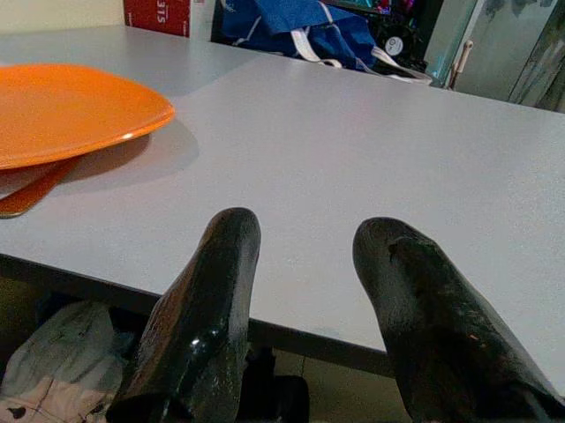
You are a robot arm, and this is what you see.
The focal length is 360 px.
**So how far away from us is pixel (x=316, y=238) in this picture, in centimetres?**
21.3 cm

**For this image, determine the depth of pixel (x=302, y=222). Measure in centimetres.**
22.6 cm

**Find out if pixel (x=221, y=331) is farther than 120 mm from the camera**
no

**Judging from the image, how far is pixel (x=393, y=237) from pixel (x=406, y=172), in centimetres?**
25.7 cm

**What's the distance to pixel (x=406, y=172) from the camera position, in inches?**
12.7 in

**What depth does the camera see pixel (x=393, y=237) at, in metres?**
0.083 m

